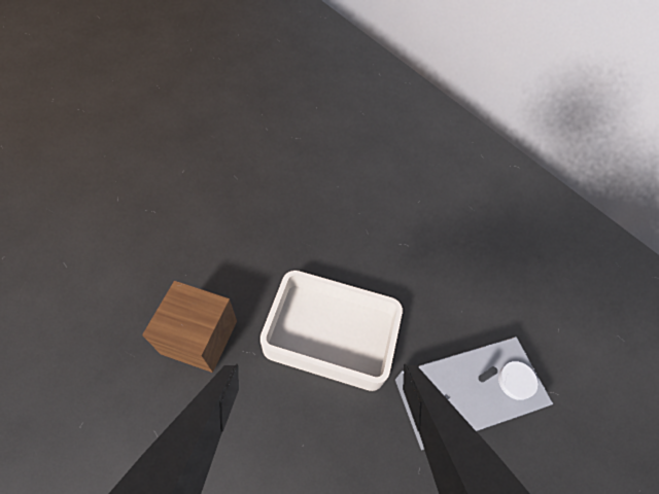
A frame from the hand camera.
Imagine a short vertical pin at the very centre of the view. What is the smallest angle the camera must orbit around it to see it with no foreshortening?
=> 58 degrees.
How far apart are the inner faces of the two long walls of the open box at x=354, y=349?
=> 63 mm.
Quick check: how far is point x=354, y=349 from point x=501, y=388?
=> 114 mm.
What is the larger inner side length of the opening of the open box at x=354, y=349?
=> 93 mm.
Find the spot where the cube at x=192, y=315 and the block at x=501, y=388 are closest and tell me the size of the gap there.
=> 139 mm.
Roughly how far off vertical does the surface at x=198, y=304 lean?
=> 90 degrees.
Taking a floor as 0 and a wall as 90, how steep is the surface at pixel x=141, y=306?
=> 0 degrees.
